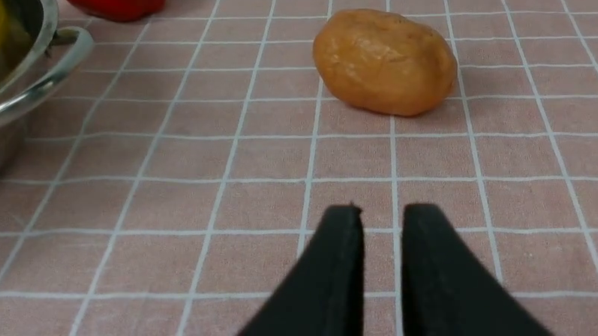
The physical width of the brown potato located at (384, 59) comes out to 5.6 centimetres.
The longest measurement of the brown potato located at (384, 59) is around 8.4 centimetres.
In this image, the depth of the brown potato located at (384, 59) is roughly 36.4 centimetres.
